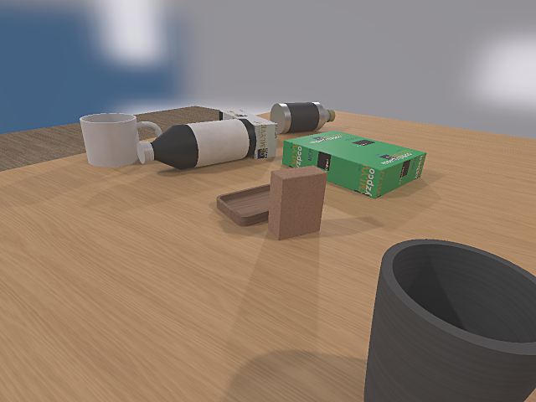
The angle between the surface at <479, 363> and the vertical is 3°.
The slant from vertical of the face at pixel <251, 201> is 90°.
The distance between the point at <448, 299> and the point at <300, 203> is 162 mm.
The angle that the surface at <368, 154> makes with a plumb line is 90°.
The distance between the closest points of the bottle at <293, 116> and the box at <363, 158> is 125 mm.
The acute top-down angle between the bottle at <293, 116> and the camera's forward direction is 59°.
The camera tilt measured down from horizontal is 25°.
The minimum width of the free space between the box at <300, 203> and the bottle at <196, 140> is 188 mm.
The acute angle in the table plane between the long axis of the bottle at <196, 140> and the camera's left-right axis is 39°.
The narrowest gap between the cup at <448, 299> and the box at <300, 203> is 143 mm.
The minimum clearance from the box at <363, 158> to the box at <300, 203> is 118 mm.
